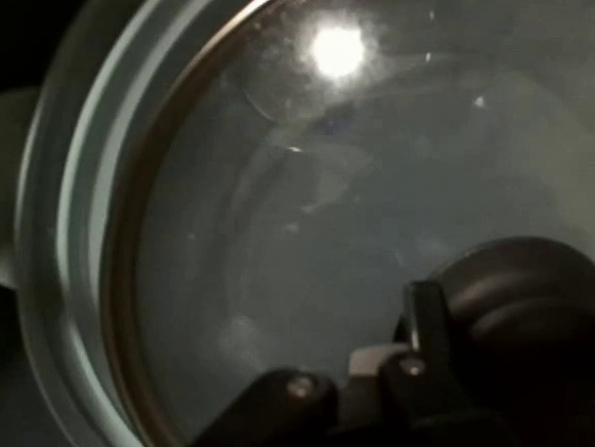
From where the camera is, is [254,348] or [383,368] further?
[254,348]

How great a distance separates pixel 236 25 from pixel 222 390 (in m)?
0.09

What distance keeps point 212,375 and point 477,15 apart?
115 millimetres

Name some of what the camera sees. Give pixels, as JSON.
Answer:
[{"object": "glass lid", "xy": [438, 175]}]

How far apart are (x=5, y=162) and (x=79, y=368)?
0.05 meters

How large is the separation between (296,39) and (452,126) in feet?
0.15

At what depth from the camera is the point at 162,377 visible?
0.20 meters

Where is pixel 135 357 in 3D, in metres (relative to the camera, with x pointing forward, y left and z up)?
(0.194, 0.040, -0.034)

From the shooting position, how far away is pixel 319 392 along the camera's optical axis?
0.382 ft

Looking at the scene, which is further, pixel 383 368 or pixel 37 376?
pixel 37 376

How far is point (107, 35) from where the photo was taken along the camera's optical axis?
7.06 inches

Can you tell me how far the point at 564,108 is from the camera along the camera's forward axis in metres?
0.19

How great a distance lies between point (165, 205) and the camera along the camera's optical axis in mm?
190

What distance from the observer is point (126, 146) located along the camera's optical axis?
18.5 cm

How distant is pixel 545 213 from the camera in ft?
0.65

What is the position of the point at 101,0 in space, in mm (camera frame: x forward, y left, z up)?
(177, 42, 49)

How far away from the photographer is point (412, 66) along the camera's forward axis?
18.7 centimetres
